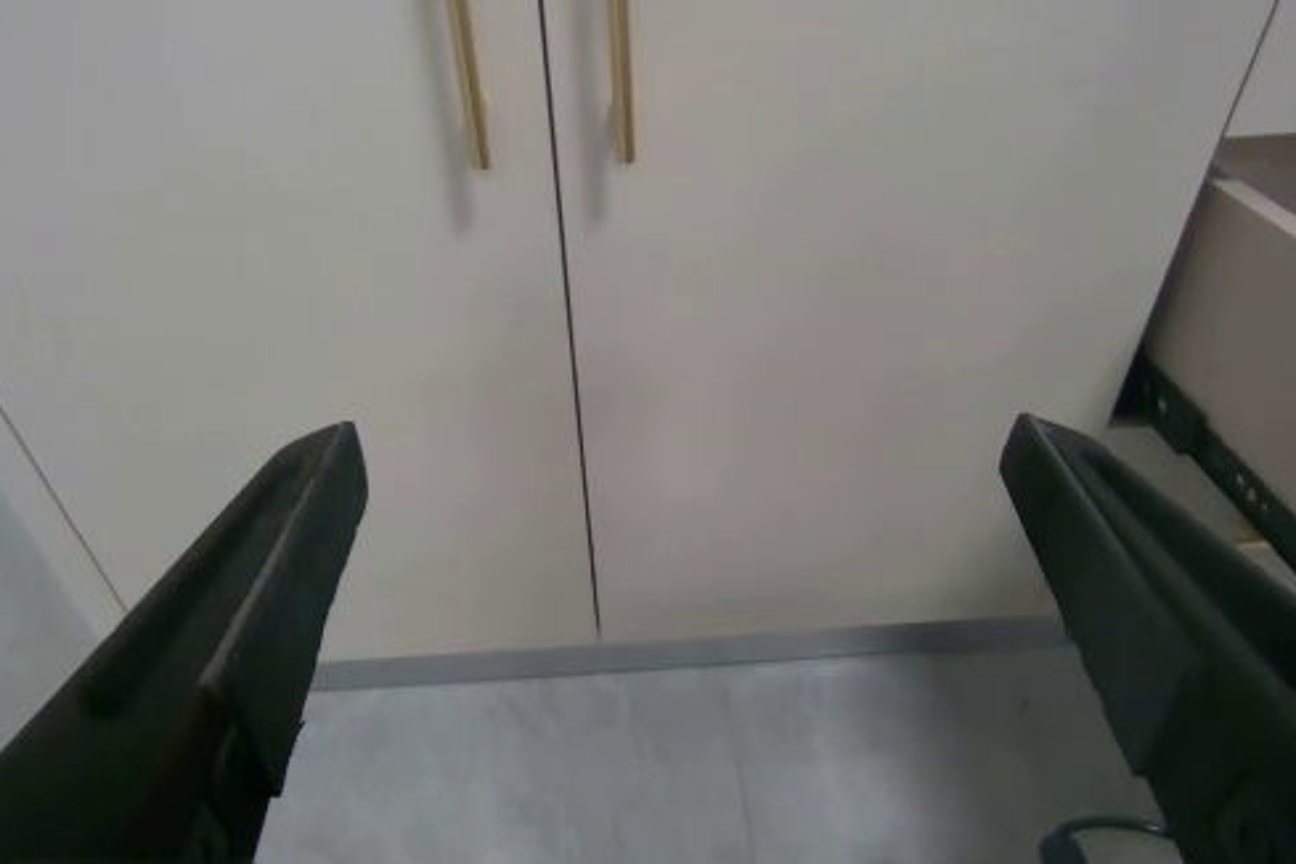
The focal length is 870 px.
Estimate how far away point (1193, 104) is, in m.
0.518
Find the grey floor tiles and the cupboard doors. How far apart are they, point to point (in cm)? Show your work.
Grey floor tiles: at (655, 793), depth ≈ 81.4 cm
Cupboard doors: at (844, 316), depth ≈ 60.2 cm
Offset in the image plane ≈ 42.2 cm
Depth offset = 81.4 − 60.2 = 21.2 cm
Distance = √(offset in the image plane² + depth offset²) = √(42.2² + 21.2²) = 47.2 cm
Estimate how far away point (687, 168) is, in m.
0.530
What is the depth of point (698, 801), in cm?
80.6
